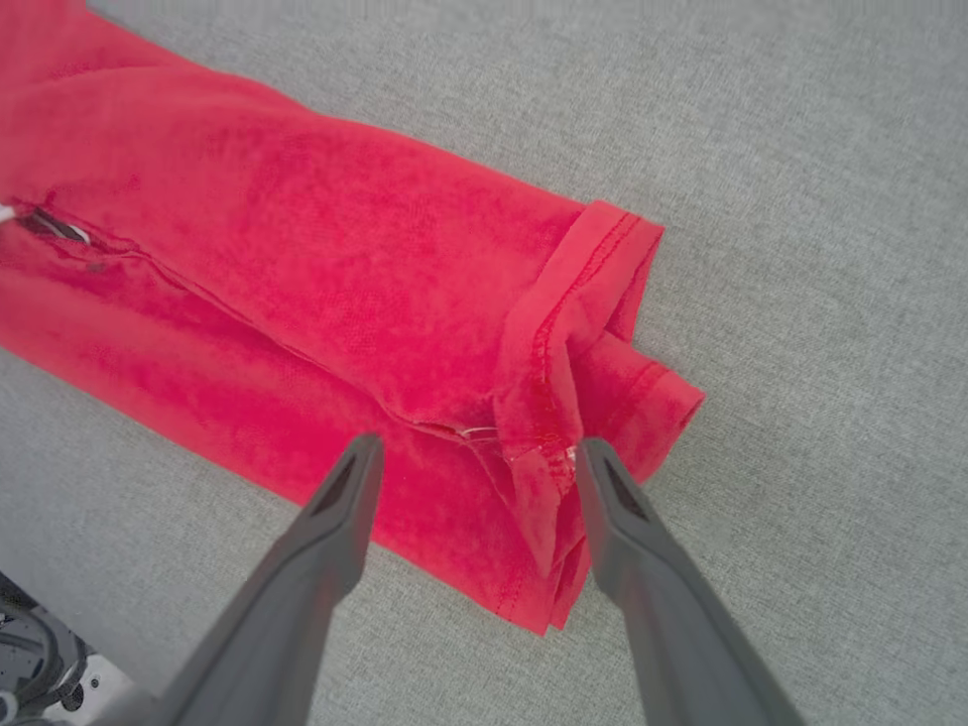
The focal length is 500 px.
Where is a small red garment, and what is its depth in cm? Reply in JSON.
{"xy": [327, 288], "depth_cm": 17.7}
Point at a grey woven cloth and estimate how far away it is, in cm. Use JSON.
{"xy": [864, 149], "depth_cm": 18.2}
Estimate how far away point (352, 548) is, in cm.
8.4
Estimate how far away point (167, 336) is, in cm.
19.0
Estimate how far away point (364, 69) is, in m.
0.205
